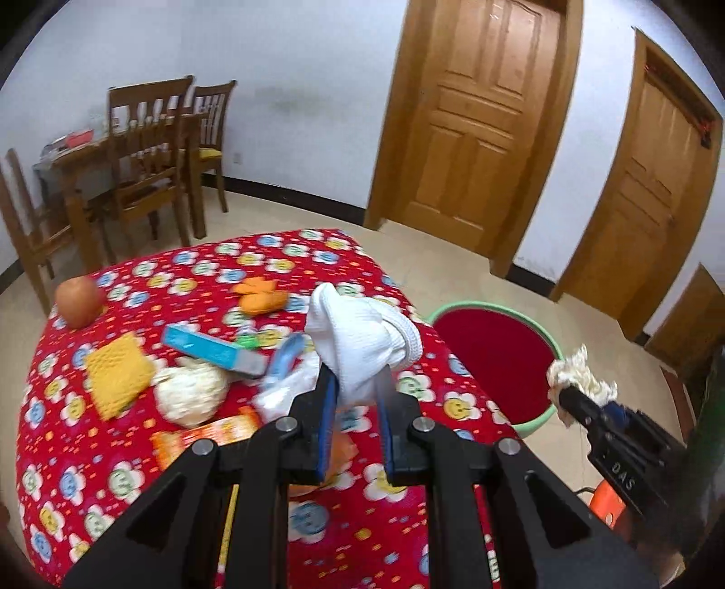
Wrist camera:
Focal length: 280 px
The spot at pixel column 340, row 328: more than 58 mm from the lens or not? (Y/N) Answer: Y
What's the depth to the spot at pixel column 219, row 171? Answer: 149.6 cm
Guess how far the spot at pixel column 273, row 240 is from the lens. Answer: 44.4 cm
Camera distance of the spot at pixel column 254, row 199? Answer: 194.7 cm
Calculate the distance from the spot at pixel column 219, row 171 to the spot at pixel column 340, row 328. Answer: 185.6 cm
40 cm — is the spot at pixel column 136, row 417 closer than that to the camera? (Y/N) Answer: Y
